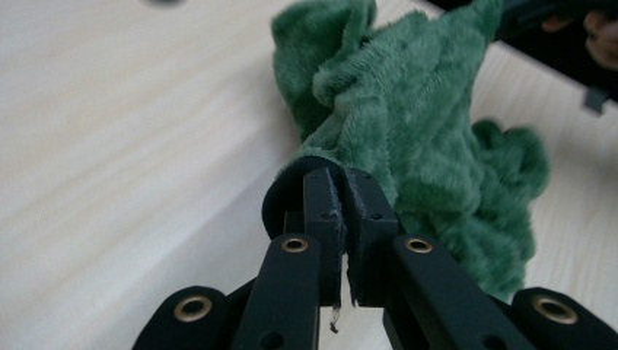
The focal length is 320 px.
(1) Which is closer to where the photo was taken from, the spot at (534, 234) or the plush fabric at (408, 124)? Tell me briefly.
Solution: The plush fabric at (408, 124) is closest.
(2) Say the depth of the spot at (140, 34). Tell me briefly.
Solution: Close to 0.292 metres.
(3) Identify the one closer to the camera: the spot at (344, 200) or the spot at (420, 248). Tell me briefly.
Solution: The nearer one is the spot at (420, 248).
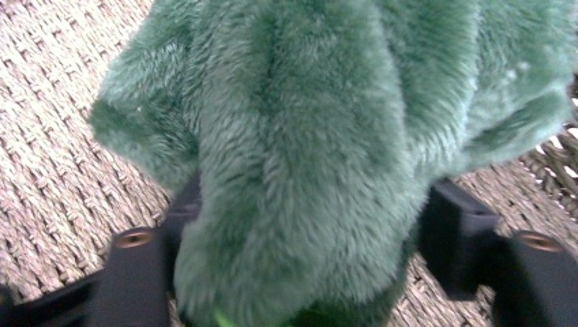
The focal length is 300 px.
(4) Which is closer to where the photo was taken from, the spot at (495, 170) or the spot at (329, 181)? Tell me briefly.
Solution: The spot at (329, 181) is closest.
(5) Say the depth of the spot at (488, 138). Tell me briefly.
Solution: Close to 0.087 metres.
(6) Identify the one closer to the camera: the spot at (316, 184) or the spot at (37, 278). Tell me briefly.
Solution: The nearer one is the spot at (316, 184).
